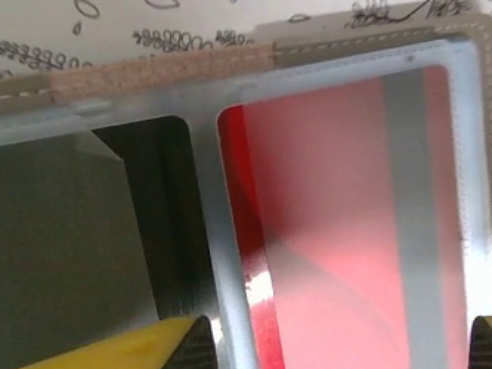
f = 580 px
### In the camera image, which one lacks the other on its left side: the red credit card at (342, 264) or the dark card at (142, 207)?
the dark card

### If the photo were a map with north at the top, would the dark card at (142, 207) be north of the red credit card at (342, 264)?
yes

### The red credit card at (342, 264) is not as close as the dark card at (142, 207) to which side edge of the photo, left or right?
left

